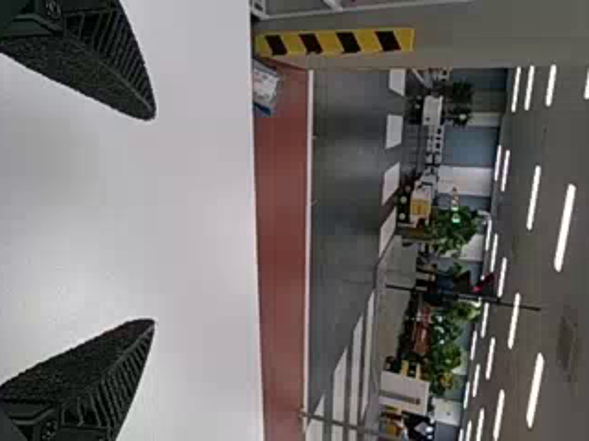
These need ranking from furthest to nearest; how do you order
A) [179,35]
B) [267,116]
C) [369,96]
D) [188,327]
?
[369,96] → [267,116] → [188,327] → [179,35]

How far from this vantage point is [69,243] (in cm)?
24.3

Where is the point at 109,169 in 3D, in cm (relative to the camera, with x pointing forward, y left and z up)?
(26.7, 12.1, 3.3)

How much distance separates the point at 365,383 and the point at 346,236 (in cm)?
313.5

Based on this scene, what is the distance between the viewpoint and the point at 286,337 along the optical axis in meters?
2.919

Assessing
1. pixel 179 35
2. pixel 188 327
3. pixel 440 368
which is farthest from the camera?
pixel 440 368

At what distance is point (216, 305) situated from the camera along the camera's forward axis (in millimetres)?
408

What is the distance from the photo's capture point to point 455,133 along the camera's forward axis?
11.526 metres

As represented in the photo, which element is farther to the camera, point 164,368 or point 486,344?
point 486,344

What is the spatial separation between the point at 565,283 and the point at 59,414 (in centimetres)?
652.8

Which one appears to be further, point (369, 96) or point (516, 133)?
point (516, 133)

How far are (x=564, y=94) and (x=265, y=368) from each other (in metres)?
6.731

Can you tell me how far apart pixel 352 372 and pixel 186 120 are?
18.201 feet

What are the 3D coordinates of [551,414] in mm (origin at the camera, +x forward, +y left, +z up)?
(5258, -3517, -2664)

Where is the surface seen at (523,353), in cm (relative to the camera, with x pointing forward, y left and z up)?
(708.7, -420.8, -245.3)

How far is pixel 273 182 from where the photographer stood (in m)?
2.441

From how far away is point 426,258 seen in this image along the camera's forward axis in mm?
10322

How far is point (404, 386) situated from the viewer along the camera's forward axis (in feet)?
23.525

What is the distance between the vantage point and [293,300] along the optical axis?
118.33 inches

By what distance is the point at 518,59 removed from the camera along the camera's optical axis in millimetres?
2025

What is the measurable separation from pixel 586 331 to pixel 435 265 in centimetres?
584.3

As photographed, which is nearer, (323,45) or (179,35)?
(179,35)
